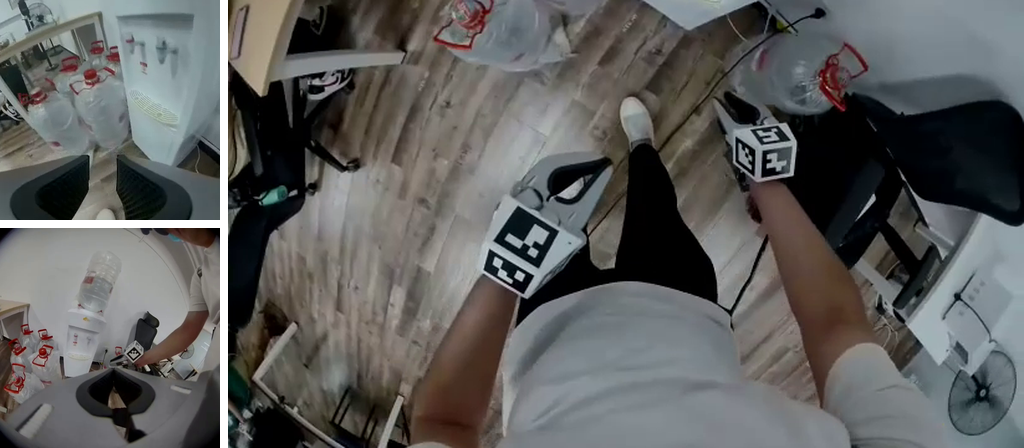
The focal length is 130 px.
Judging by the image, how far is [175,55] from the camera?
0.851ft

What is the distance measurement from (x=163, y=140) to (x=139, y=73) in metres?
0.271

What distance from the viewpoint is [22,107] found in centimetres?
97.1

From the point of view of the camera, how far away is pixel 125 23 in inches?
12.64

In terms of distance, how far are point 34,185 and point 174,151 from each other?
19.60 inches

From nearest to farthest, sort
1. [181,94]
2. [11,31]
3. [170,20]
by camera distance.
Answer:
[170,20], [181,94], [11,31]

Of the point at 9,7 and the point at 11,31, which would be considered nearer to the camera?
the point at 9,7

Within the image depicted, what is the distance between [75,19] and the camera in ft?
2.590

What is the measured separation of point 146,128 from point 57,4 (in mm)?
2398

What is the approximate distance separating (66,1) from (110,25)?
105.6cm

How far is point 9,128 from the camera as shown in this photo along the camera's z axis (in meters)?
1.219

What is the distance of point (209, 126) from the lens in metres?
0.584

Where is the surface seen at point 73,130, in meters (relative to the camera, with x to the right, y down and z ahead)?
(-0.198, 0.113, 0.681)

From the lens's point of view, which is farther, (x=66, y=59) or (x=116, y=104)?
(x=66, y=59)

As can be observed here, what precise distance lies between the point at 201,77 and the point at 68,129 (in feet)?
1.982

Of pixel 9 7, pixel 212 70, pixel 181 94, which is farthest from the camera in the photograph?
pixel 9 7

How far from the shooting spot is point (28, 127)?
3.811 feet

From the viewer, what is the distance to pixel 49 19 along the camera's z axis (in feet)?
2.928

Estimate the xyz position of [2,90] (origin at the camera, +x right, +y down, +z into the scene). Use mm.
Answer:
(-840, -141, 790)

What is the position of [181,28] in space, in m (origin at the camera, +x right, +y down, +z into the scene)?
(0.145, -0.156, 0.202)

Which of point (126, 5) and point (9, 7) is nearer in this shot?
point (126, 5)

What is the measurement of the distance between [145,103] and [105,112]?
9.12 inches

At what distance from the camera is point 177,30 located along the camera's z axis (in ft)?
0.696
